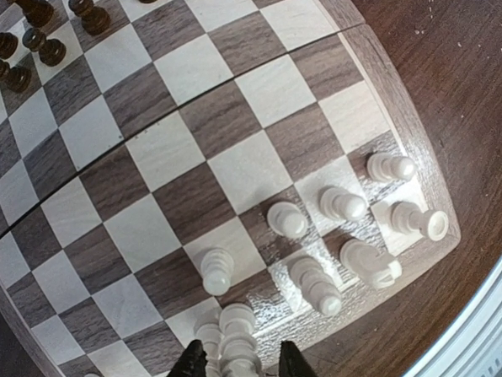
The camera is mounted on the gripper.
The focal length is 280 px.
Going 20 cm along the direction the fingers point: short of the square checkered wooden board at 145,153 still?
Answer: no
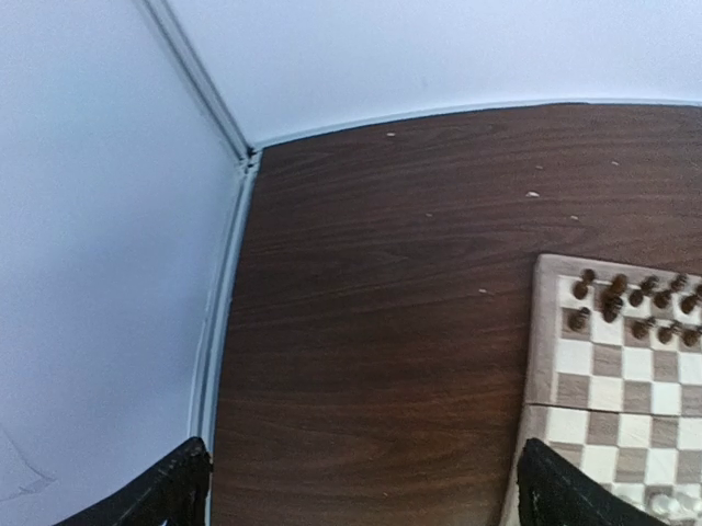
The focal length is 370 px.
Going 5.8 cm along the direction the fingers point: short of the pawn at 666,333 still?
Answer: yes
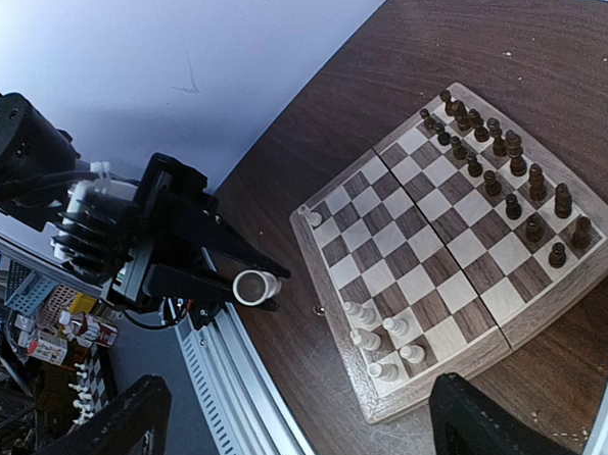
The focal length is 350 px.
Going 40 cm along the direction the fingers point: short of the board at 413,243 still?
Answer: no
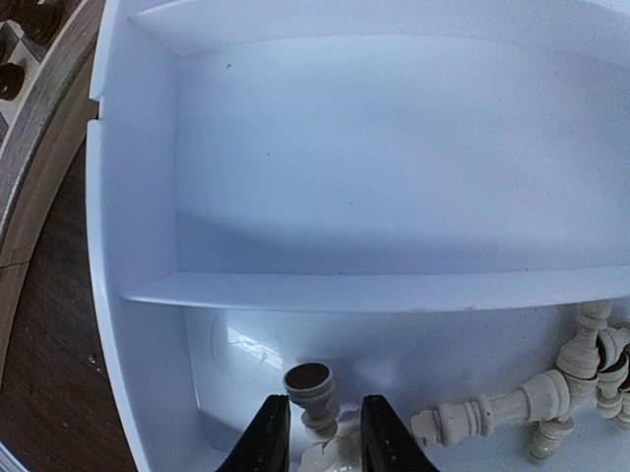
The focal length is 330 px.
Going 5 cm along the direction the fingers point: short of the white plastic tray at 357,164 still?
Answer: no
